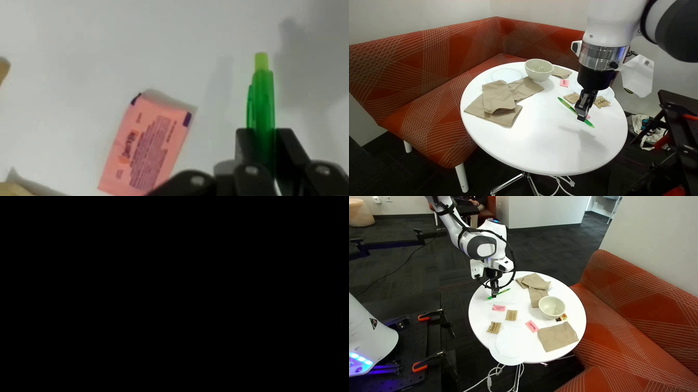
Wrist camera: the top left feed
The camera sees the green pen at 263,98 at a depth of 0.166 m.
The estimated distance from the green pen at 263,98 to the spot at 80,185 is 0.117 m.
The picture puts the spot at 40,118 at a depth of 0.211 m.
The distance of the spot at 234,4 from the spot at 73,3 is about 0.080 m.
